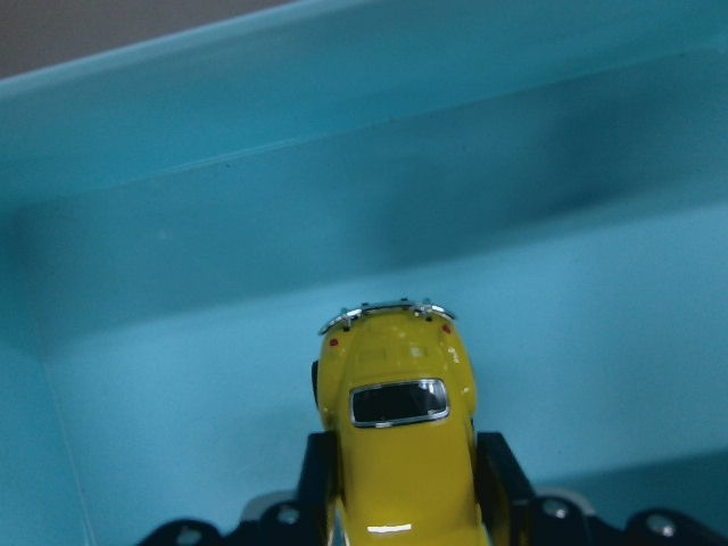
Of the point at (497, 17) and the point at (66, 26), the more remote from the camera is the point at (66, 26).
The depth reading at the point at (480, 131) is 20.2 cm.
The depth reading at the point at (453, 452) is 13.9 cm.
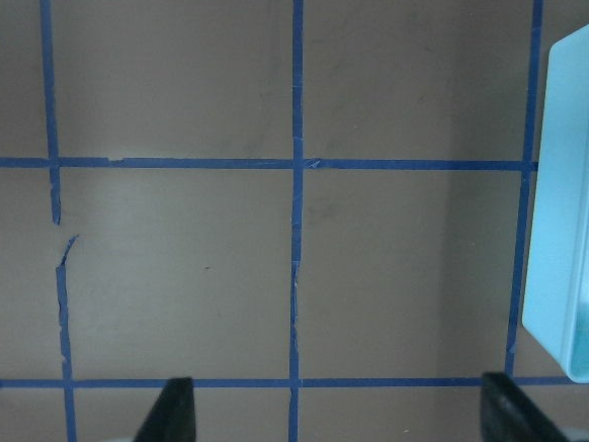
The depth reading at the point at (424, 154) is 47.6 cm.
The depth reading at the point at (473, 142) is 47.4 cm.
